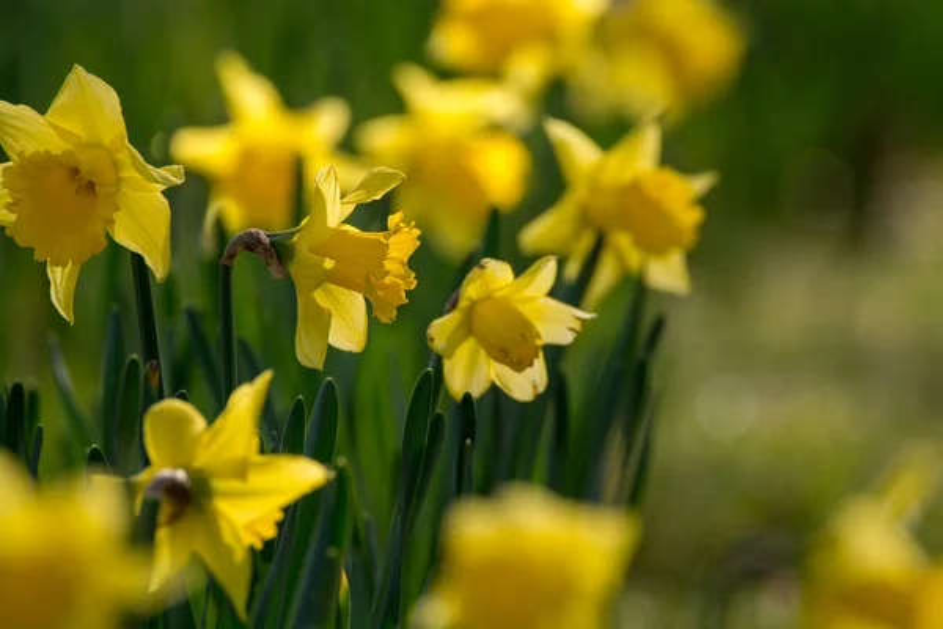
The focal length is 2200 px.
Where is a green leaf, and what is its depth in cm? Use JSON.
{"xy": [112, 384], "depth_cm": 94.1}
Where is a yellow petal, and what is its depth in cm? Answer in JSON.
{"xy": [267, 489], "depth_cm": 71.9}
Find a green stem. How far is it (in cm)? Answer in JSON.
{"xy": [227, 332], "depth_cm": 84.0}
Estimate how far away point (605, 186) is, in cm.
100.6
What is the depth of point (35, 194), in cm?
78.9
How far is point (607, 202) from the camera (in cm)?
99.7
